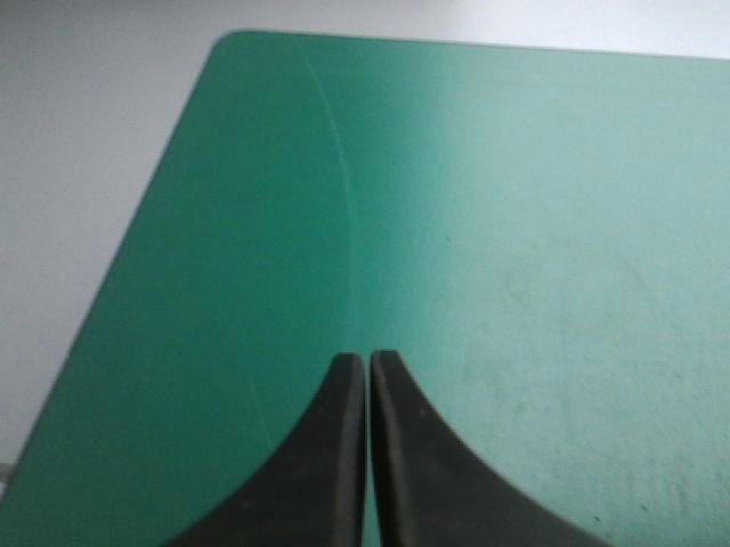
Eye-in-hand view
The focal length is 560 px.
The surface at (57, 31) — depth?
A. 251 mm B. 441 mm

B

the surface at (277, 511) or the surface at (135, 130) nearer to camera
A. the surface at (135, 130) B. the surface at (277, 511)

B

How far is the surface at (78, 55) to the surface at (135, 130)?
A. 97 mm B. 49 mm

A

Distance between the surface at (277, 511) and the surface at (57, 31) please
A. 1455 mm B. 836 mm C. 2532 mm D. 480 mm

D

Does the surface at (78, 55) appear closer to the camera than the surface at (519, 516) in this picture?
A. Yes B. No

B

how far is the surface at (522, 503) from the surface at (519, 516) in real life

4 mm

Looking at this photo, would you say the surface at (95, 122) is nearer to the camera than the surface at (522, 503)?
A. Yes B. No

B

